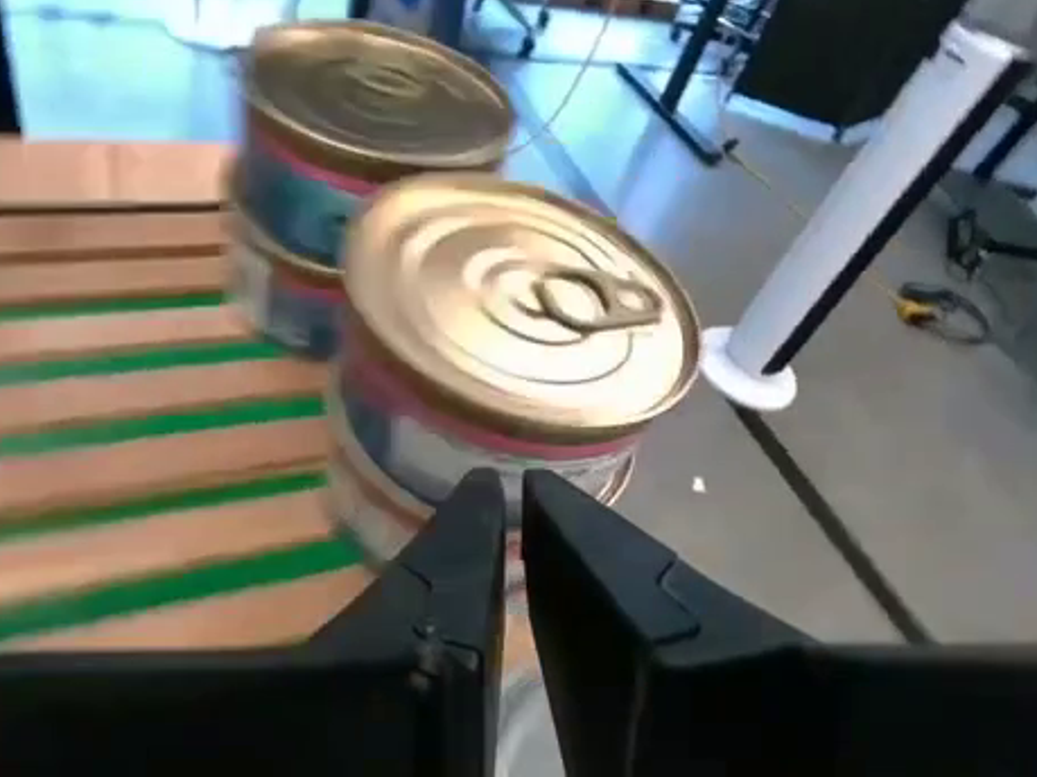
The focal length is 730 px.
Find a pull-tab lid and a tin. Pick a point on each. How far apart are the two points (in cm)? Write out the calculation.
Pull-tab lid: pixel (513, 299), depth: about 16.6 cm
Tin: pixel (378, 109), depth: about 21.0 cm
Offset in the image plane: about 6.9 cm
Depth offset = 21.0 - 16.6 = 4.4 cm
Total distance = sqrt(offset in the image plane^2 + depth offset^2) = sqrt(6.9^2 + 4.4^2) = 8.2 cm
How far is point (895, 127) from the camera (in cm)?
142.0
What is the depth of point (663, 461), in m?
1.73
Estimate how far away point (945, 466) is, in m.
1.97
